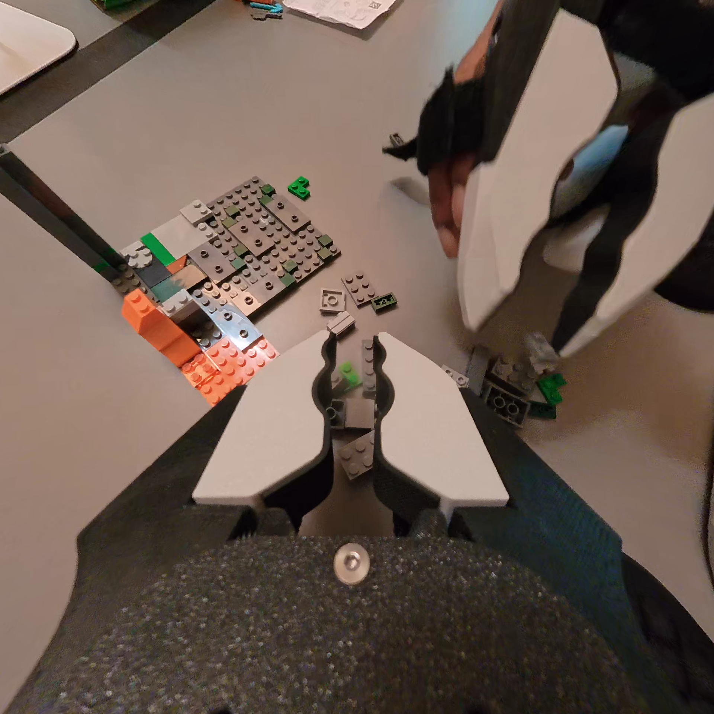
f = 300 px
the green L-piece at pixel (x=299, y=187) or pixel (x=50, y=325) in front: pixel (x=50, y=325)
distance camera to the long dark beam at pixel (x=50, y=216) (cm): 15.2
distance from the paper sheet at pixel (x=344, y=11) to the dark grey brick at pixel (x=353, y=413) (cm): 42.2
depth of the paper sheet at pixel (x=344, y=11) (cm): 31.5
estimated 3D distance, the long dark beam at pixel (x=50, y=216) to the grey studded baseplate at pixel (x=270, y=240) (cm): 11.1
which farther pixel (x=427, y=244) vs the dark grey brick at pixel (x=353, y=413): pixel (x=427, y=244)
